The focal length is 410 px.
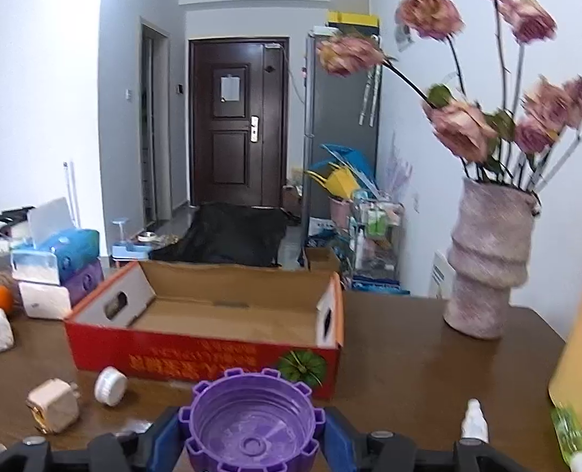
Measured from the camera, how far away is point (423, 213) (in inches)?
72.32

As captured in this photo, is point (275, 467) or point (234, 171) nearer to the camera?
point (275, 467)

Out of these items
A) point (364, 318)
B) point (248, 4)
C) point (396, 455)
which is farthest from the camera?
point (248, 4)

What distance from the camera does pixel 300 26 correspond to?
433.4cm

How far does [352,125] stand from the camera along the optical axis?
3.039 metres

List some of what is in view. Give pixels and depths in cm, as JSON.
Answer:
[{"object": "white round lid", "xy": [111, 386], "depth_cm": 37.4}, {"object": "small white dropper bottle", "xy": [473, 417], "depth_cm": 36.6}, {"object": "purple cap", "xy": [254, 436], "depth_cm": 12.6}, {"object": "wooden table", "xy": [405, 384], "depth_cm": 46.3}, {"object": "vase", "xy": [489, 264], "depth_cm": 54.9}]

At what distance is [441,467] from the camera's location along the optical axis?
0.081 metres

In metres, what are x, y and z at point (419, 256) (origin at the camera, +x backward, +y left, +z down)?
(-1.833, -0.596, 0.077)

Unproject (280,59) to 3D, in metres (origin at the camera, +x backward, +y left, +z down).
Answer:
(-4.494, 0.080, -2.108)

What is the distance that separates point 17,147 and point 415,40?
9.245 ft

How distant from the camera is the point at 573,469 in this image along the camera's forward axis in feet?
0.954

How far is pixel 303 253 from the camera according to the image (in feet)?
9.093

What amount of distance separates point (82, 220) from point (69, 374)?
2674 millimetres

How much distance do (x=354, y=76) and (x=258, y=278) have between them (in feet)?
8.823

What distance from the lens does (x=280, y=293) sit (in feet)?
2.078

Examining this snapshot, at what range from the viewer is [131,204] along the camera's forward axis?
10.859ft

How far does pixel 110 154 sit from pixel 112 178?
18.8 cm

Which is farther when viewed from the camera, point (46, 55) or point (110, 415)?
point (46, 55)
